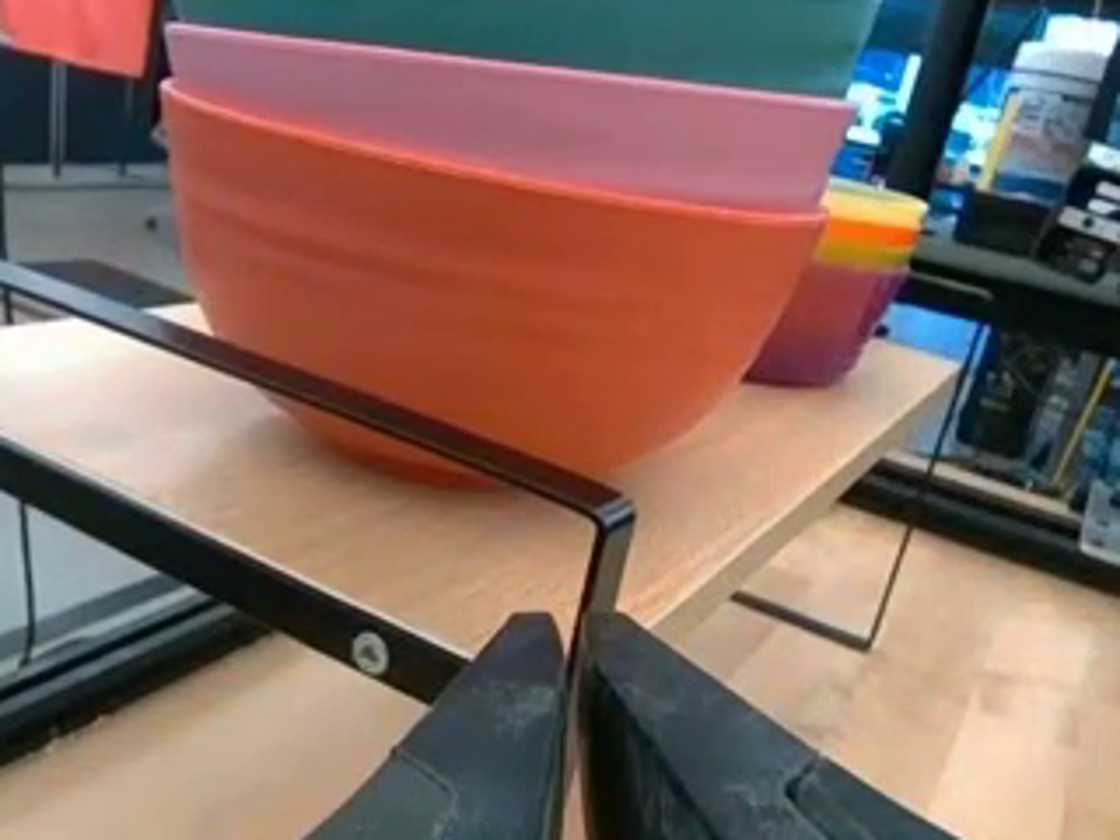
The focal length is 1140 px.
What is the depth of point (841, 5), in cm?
20.2
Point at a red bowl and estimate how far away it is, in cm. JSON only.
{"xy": [547, 313], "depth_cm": 20.3}
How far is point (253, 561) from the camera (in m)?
0.199
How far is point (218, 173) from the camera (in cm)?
20.2
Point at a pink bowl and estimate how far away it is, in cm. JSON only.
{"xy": [649, 138], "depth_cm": 18.9}
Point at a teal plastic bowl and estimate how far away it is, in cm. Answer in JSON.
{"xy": [712, 33], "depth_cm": 18.7}
